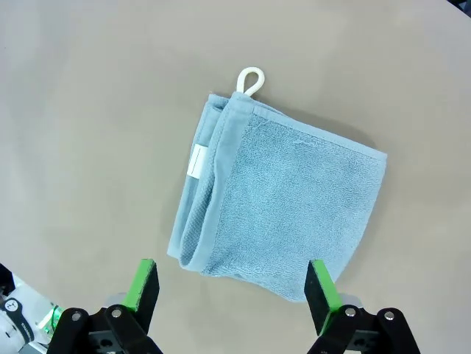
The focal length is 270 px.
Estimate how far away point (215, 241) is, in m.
0.257
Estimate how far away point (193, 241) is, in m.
0.257
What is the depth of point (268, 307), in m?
0.295
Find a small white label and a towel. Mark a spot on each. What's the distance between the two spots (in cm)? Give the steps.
Small white label: pixel (195, 167), depth ≈ 25.6 cm
Towel: pixel (280, 197), depth ≈ 25.0 cm
Difference across the image ≈ 8.6 cm
Depth difference = 25.6 − 25.0 = 0.6 cm
Distance = √(difference across the image² + depth difference²) = √(8.6² + 0.6²) = 8.6 cm
